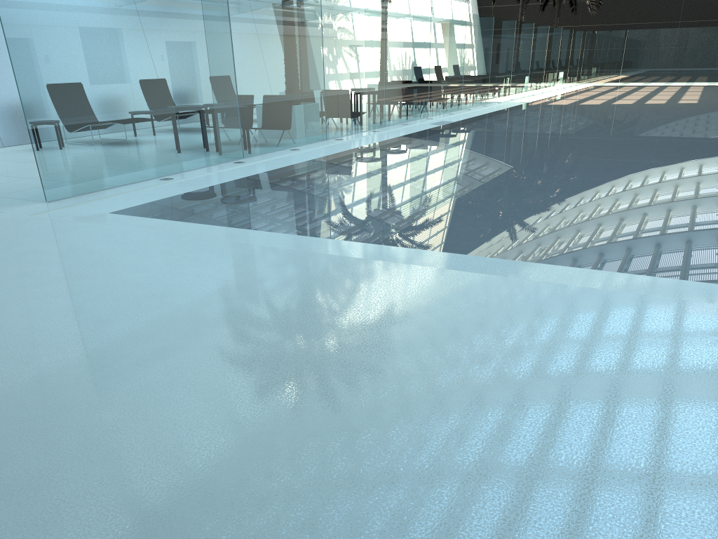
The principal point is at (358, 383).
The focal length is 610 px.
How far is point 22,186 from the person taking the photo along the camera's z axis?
8485 millimetres

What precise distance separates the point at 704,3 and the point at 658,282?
38.0 meters

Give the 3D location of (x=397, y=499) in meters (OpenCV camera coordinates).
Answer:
(0.14, 0.43, 2.28)

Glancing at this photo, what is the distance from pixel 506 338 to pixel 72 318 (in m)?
2.77

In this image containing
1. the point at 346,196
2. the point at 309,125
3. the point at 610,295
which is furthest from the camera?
the point at 309,125

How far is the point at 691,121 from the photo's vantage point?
49.8ft

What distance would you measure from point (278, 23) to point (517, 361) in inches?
384

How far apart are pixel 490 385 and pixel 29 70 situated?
268 inches

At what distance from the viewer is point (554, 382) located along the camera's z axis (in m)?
3.07

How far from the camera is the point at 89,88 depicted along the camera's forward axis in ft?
25.0

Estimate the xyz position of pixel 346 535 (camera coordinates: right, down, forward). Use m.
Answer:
(-0.04, 0.53, 2.11)

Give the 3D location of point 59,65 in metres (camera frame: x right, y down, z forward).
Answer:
(-3.53, -3.74, 7.21)

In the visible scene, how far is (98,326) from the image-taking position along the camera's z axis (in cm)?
385

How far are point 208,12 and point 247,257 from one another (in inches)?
240

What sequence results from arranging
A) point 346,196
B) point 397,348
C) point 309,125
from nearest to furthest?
point 397,348
point 346,196
point 309,125

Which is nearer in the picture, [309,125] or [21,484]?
[21,484]

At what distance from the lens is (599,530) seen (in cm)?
211

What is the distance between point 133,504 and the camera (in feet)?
7.49

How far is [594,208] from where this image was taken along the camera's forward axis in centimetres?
676

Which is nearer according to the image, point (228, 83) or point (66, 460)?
point (66, 460)

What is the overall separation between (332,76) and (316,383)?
36.8 feet

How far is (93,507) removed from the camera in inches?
89.5

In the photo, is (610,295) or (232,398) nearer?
(232,398)
